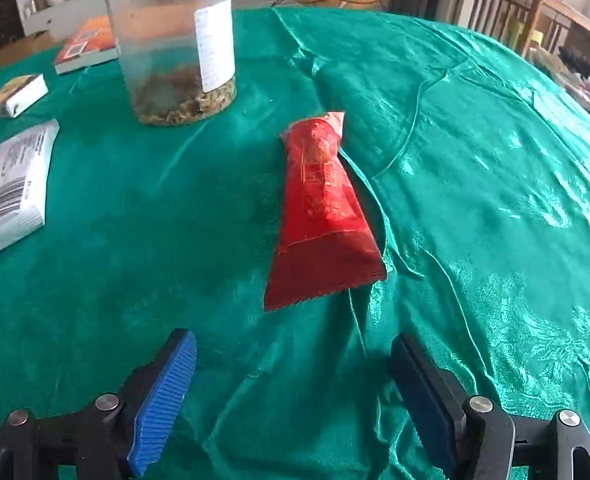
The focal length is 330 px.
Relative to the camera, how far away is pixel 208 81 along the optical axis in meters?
0.195

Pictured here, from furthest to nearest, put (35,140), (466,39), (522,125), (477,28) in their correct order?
(477,28), (466,39), (522,125), (35,140)

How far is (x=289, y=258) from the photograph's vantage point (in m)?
0.117

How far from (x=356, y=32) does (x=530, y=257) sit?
0.350 metres

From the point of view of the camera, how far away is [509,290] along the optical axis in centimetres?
13.9

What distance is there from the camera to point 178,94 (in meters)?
0.192

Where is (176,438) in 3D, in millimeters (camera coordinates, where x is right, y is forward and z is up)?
(-41, 95, -68)

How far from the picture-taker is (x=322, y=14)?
40.8 cm

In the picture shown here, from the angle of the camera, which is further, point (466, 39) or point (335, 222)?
point (466, 39)

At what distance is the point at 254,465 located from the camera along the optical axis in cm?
9.2

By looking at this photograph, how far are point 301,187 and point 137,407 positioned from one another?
0.099 meters

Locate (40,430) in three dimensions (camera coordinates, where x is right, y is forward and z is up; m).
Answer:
(-0.066, 0.056, -0.049)

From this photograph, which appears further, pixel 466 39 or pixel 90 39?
pixel 466 39

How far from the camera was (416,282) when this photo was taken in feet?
0.454

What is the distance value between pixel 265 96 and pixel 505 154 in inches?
7.41

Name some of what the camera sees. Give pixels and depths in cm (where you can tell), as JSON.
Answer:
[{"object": "red pouch", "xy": [322, 210], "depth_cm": 12.3}, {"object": "clear jar", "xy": [174, 37]}]

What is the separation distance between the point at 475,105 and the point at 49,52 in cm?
59.1

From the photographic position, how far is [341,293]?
0.439 ft
